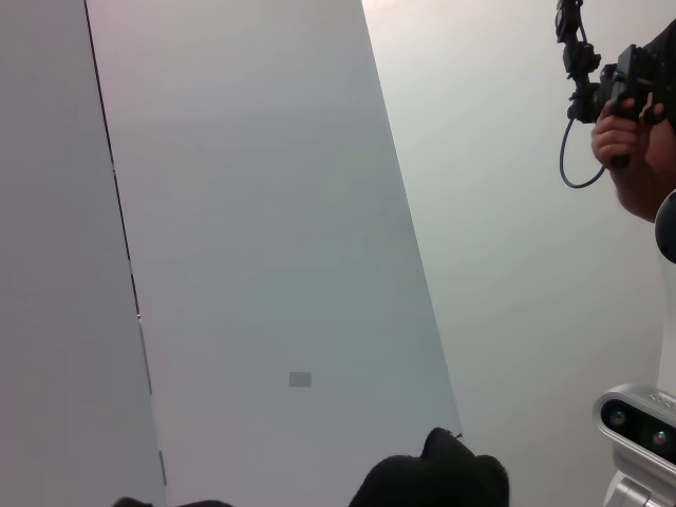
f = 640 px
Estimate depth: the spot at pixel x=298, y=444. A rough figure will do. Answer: 0.83m
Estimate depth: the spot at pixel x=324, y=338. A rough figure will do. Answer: 0.85m
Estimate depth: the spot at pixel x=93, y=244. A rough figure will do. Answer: 0.76m
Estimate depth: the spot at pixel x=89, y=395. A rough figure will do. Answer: 0.70m
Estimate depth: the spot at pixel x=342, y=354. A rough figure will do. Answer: 0.85m
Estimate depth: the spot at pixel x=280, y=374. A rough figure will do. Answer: 0.84m
